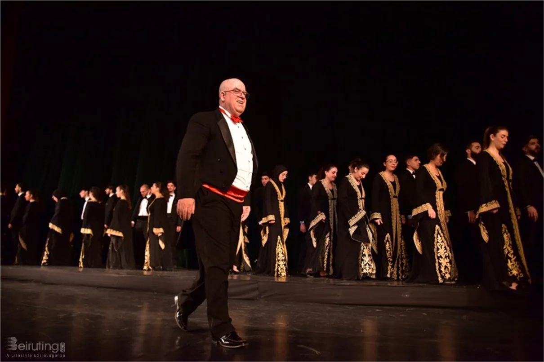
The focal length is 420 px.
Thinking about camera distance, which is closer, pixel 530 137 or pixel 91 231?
pixel 530 137

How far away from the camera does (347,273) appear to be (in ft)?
15.8

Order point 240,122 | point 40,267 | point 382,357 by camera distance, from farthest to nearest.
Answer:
point 40,267, point 240,122, point 382,357

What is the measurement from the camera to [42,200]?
946 centimetres

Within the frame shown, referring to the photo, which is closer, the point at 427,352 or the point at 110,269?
the point at 427,352

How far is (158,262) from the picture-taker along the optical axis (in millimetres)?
7156

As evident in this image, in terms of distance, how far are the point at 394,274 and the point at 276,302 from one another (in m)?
1.80

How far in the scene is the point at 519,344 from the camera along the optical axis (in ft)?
7.59

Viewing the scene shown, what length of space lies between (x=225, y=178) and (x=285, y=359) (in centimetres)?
97

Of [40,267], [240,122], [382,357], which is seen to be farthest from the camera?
[40,267]

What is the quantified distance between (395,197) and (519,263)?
67.9 inches

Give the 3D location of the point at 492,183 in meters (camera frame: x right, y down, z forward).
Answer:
(1.97, 0.02, 3.79)

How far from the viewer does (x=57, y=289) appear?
498cm

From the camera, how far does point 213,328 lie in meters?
2.13

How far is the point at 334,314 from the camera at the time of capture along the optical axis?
3367 mm

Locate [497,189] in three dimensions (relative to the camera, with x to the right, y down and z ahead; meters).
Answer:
(2.02, 0.07, 3.79)

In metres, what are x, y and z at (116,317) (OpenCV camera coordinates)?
(-1.12, 0.98, 3.06)

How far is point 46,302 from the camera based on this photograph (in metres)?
3.84

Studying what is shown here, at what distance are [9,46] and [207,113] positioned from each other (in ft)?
12.0

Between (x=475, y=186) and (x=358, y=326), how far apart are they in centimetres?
255

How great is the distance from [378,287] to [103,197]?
19.7ft

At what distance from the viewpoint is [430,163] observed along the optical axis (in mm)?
4410

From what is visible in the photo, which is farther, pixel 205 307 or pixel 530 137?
pixel 530 137
